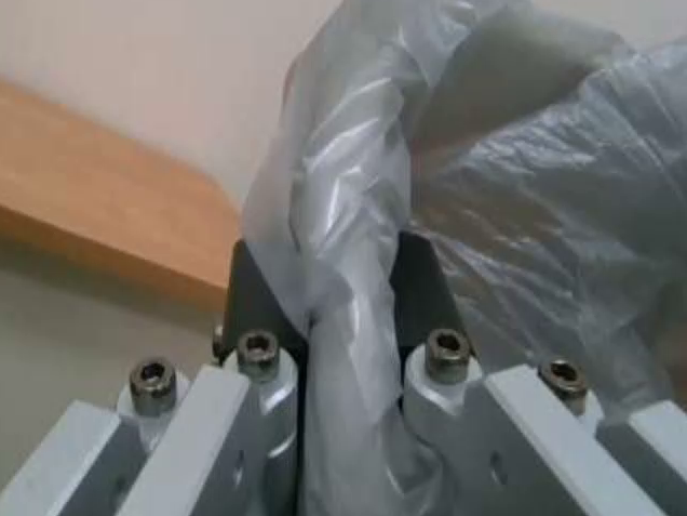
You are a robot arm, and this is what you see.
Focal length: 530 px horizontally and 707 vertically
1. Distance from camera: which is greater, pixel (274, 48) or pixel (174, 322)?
pixel (274, 48)
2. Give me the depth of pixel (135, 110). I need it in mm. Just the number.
596
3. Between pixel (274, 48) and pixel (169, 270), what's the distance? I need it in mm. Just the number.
413
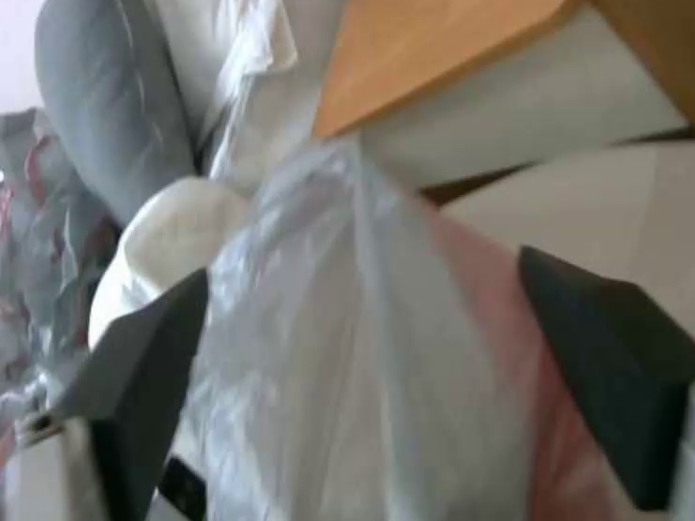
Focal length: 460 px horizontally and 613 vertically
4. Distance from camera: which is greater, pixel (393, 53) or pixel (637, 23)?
pixel (393, 53)
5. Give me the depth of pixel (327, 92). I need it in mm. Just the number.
613
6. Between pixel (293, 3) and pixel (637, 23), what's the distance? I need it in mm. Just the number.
506
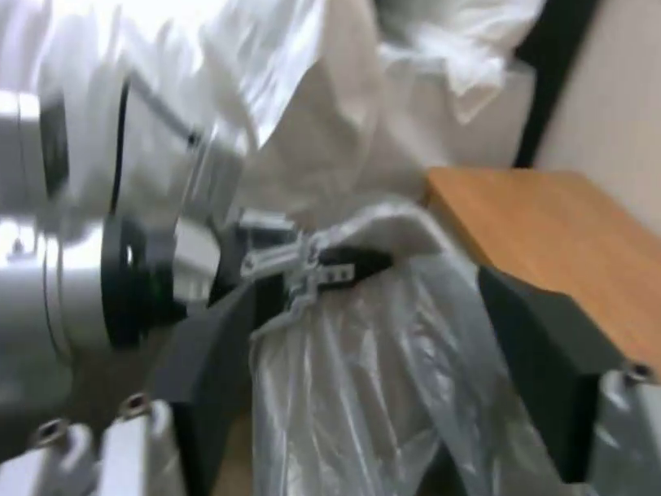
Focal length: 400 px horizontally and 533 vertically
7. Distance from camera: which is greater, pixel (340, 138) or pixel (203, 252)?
pixel (340, 138)
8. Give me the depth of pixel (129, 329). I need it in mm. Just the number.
260
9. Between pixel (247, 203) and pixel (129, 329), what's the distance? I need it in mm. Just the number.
276
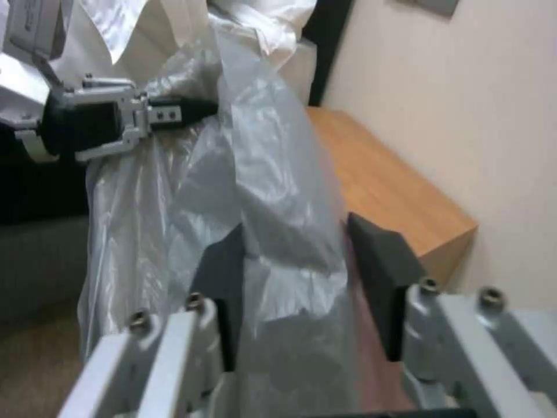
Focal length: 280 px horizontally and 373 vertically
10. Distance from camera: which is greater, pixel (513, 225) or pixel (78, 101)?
pixel (513, 225)
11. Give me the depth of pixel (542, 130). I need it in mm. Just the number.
489
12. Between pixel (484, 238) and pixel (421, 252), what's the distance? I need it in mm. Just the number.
263
